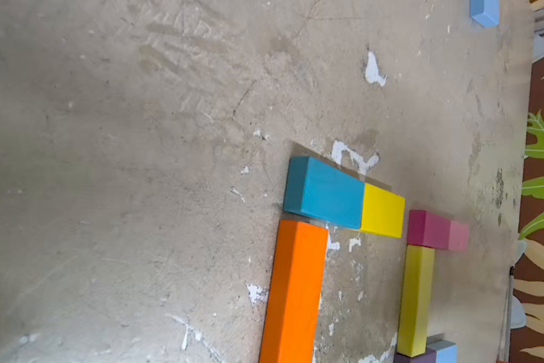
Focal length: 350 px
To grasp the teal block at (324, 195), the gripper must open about 0.03 meters.
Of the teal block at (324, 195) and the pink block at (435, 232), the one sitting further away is the pink block.
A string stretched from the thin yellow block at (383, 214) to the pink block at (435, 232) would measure 0.10 meters.
